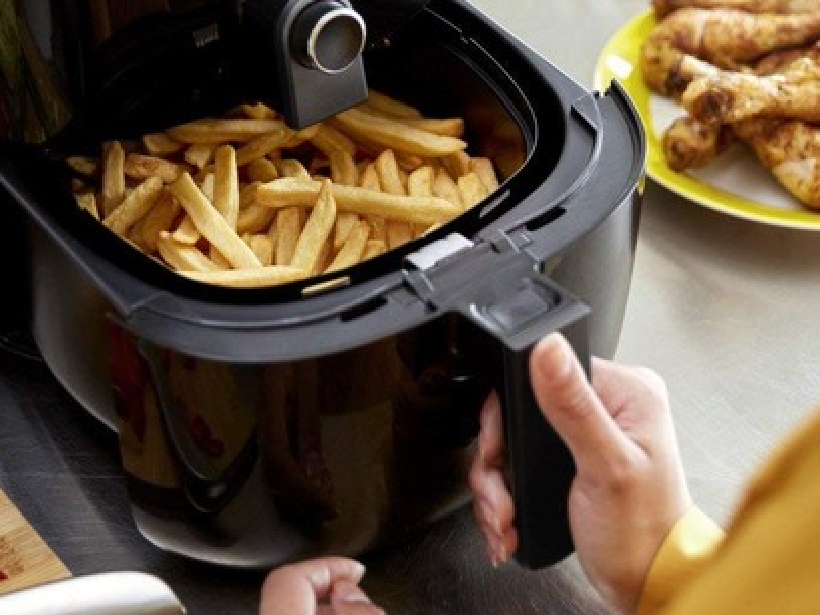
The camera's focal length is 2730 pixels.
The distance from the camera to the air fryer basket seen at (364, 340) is 107cm.
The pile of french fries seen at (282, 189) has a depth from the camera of 118cm.
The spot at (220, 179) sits 119cm from the camera.
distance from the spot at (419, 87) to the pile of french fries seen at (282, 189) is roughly 10cm
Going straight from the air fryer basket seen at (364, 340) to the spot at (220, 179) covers 15cm.
